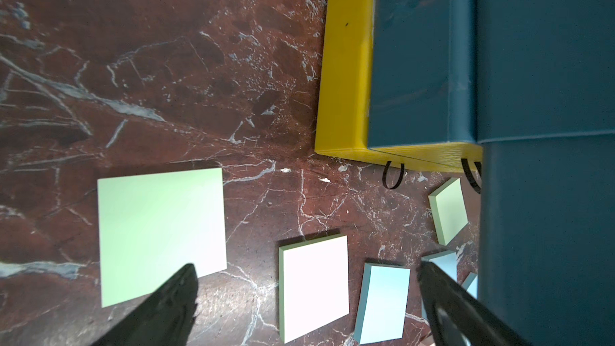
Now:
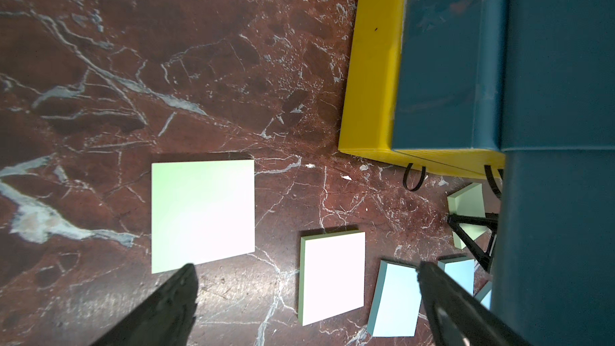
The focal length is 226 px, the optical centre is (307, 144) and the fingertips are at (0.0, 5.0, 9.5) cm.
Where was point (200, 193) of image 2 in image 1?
[159, 209]
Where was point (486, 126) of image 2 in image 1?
[461, 118]
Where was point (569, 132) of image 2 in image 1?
[546, 120]
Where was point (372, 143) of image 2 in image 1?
[348, 142]
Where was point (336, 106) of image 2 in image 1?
[310, 106]
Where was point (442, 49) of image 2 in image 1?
[413, 41]
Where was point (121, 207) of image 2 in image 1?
[60, 233]
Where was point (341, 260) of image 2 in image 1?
[324, 267]
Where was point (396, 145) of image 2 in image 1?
[372, 143]
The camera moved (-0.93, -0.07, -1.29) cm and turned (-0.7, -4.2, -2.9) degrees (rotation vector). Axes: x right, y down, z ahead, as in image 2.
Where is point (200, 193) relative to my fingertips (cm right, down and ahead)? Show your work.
Same point in image 1: (159, 209)
Lens distortion: small
With the camera's turn undone = (159, 209) rotated by (0.7, 4.2, 2.9) degrees = (179, 196)
Shift in x = 179 - 200 = -21 px
Pixels from centre = 179 - 307 = -128 px
Depth = (focal length * move right - pixels from centre * move ahead) / shift = (226 * (-0.93) - (-128) * (-1.29)) / (-21) = (-210.18 - 165.12) / (-21) = -375.3 / (-21) = 17.9 cm
Right of the camera ~ -8.6 cm
Down from the camera ~ 3.7 cm
From the fingertips = (right, down, depth) - fingertips = (-8.6, 3.7, 17.9) - (0.0, 5.0, 9.5) = (-8.6, -1.3, 8.4) cm
Between the fingers? no
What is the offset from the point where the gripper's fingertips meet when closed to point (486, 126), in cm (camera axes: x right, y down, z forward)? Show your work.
Same point in image 1: (461, 118)
Lens distortion: small
With the camera's turn undone = (461, 118) rotated by (0.7, 4.2, 2.9) degrees = (488, 122)
Shift in y = 122 - 126 = -4 px, too small to triangulate
Depth ~ 12.4 cm
Right of the camera = (x - centre x) * depth / focal length = (486 - 307) * 12.4 / 226 = 9.8 cm
Down from the camera = (y - centre y) * depth / focal length = (126 - 144) * 12.4 / 226 = -1.0 cm
From the fingertips = (right, down, depth) - fingertips = (9.8, -1.0, 12.4) - (0.0, 5.0, 9.5) = (9.8, -6.0, 2.9) cm
Between the fingers? no
